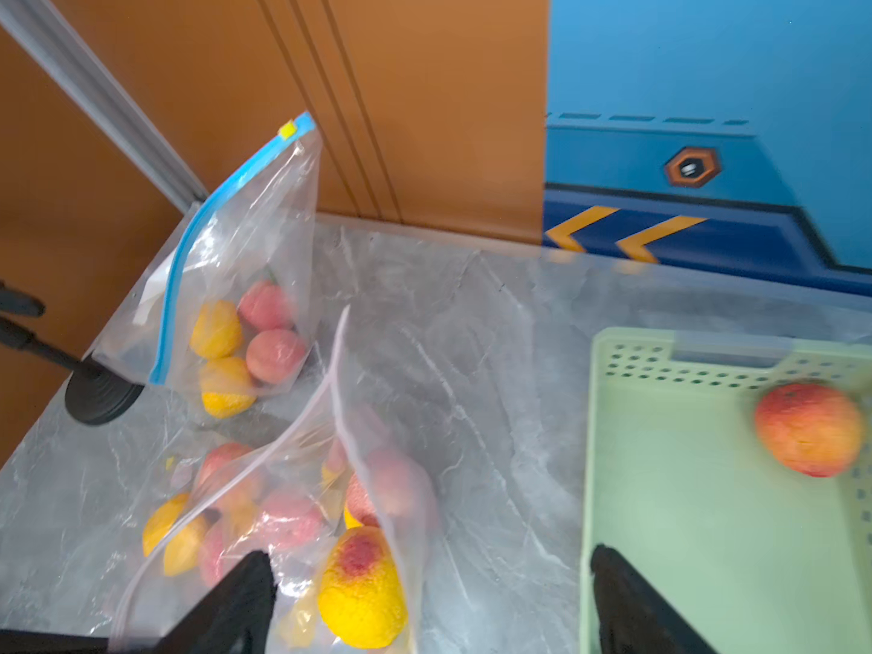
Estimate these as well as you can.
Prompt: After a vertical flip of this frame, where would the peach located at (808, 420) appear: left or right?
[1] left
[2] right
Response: 2

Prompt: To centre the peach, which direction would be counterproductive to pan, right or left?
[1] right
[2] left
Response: 2

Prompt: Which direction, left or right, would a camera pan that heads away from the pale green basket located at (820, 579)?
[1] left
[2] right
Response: 1

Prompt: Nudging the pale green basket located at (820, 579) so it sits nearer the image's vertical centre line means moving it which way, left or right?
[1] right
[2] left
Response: 2

